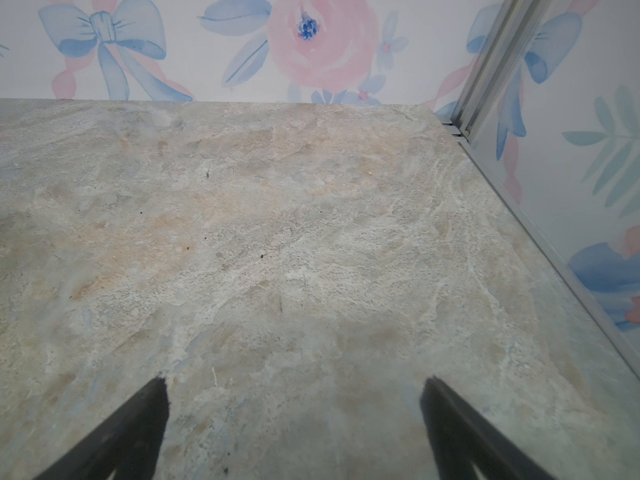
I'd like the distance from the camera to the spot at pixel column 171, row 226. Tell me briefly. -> Somewhere near 23.0cm.
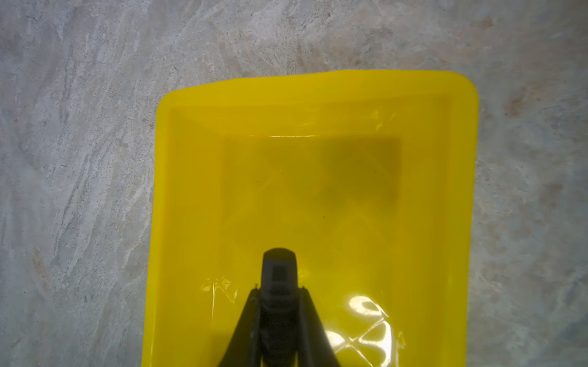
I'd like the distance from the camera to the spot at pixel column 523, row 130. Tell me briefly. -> Somewhere near 14.9cm.
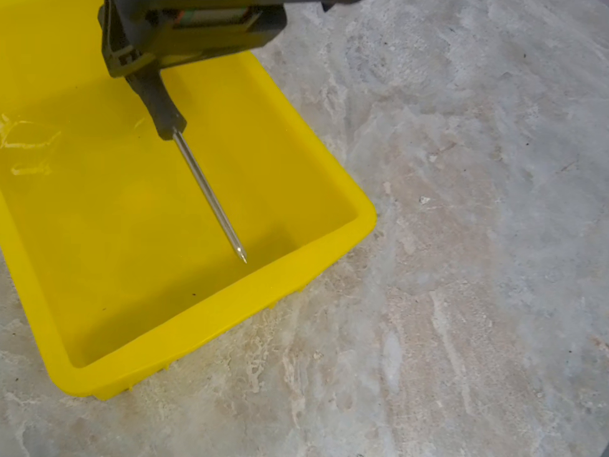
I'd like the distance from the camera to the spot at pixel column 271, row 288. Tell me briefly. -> Somewhere near 20.0cm.
